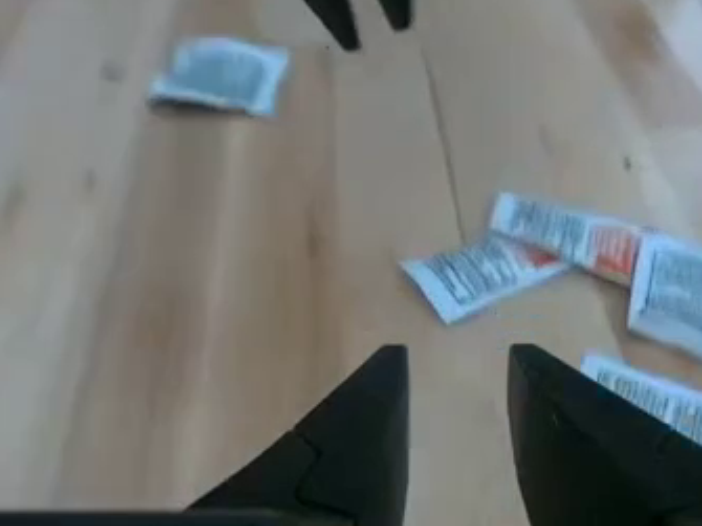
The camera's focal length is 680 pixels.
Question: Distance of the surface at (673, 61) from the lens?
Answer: Roughly 33.5 centimetres

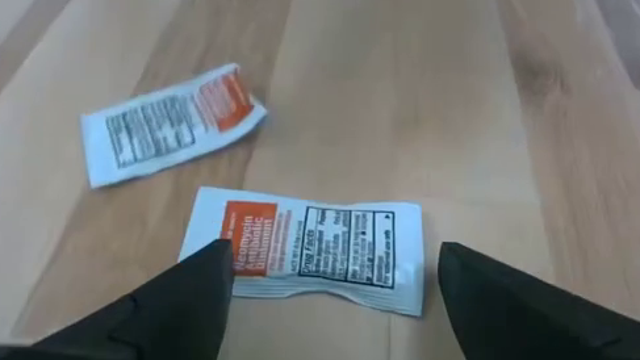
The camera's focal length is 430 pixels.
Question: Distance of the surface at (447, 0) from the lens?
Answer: Roughly 17.6 centimetres

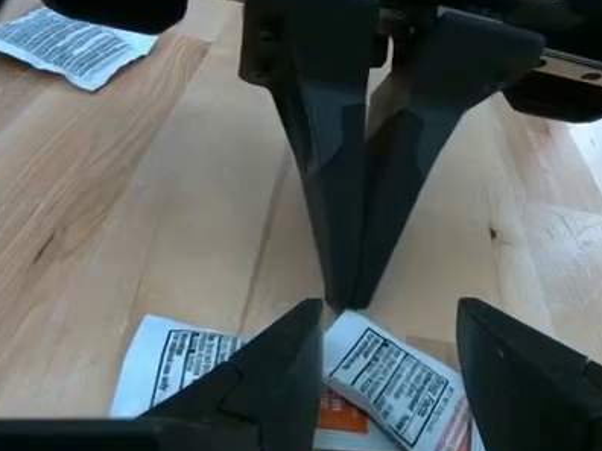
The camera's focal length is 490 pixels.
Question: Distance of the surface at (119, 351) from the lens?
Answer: Roughly 11.6 centimetres

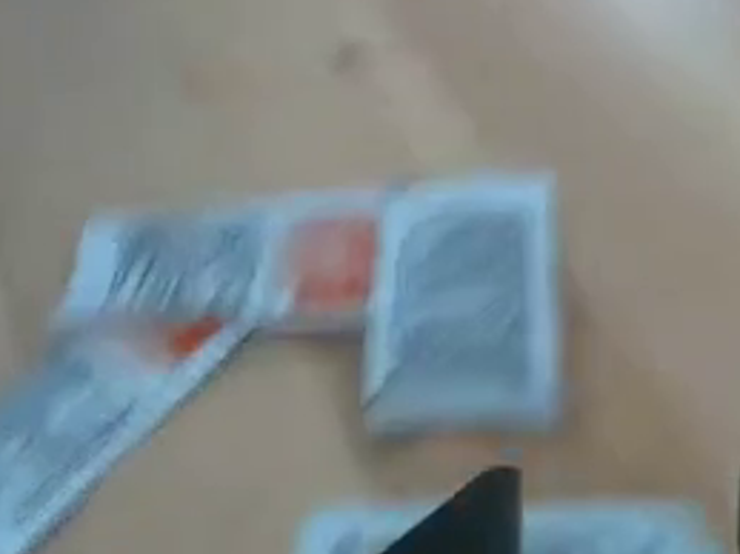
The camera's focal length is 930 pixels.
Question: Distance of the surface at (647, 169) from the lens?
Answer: Roughly 17.1 centimetres

